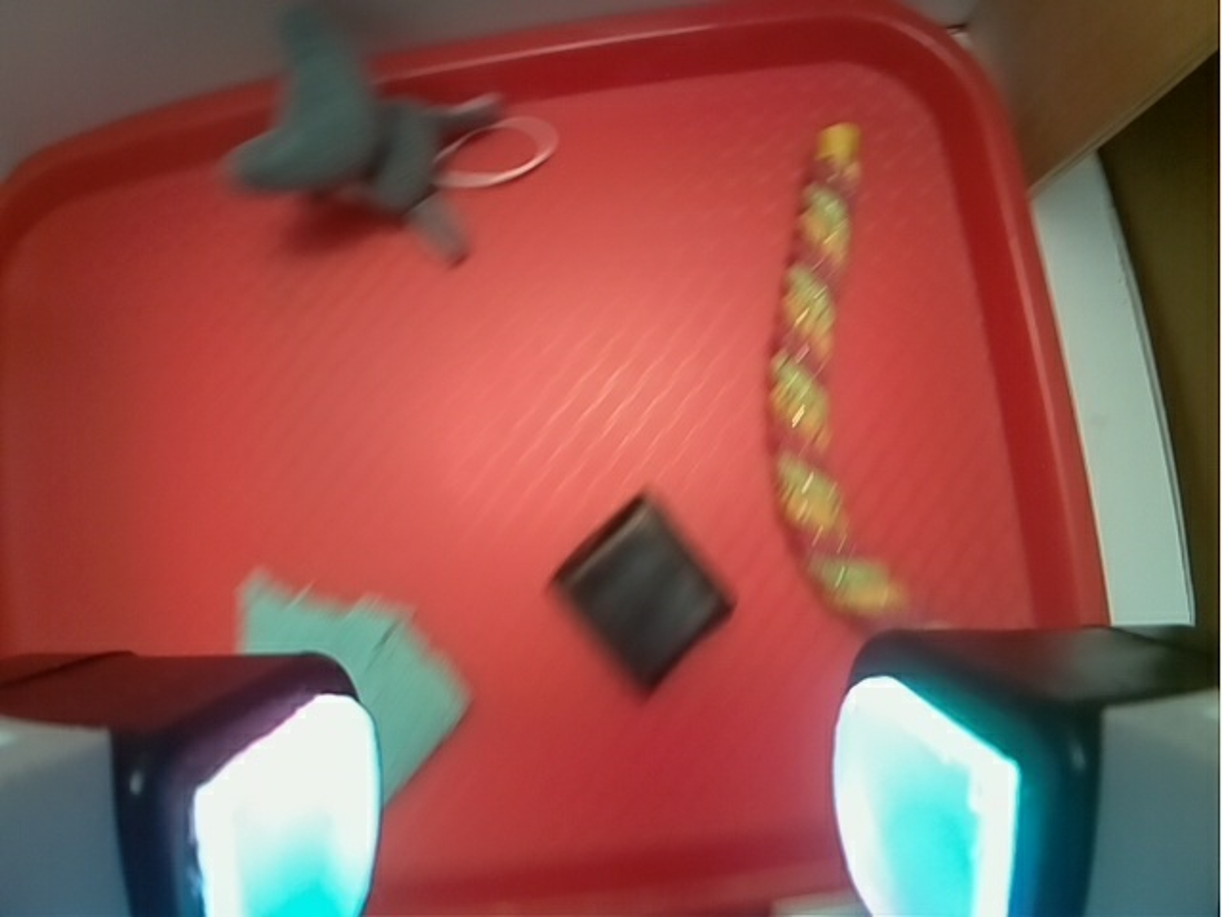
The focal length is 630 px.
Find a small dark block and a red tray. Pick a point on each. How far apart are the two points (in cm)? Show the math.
Small dark block: pixel (634, 581), depth ≈ 19.3 cm
Red tray: pixel (249, 383), depth ≈ 22.1 cm
Gap in the image plane ≈ 15.0 cm
Depth gap = 22.1 − 19.3 = 2.8 cm
Straight-line distance = √(gap in the image plane² + depth gap²) = √(15.0² + 2.8²) = 15.3 cm
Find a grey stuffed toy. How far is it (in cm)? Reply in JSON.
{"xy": [346, 142], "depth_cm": 18.1}
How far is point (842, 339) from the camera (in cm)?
21.8
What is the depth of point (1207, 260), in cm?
18.5
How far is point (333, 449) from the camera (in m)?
0.22
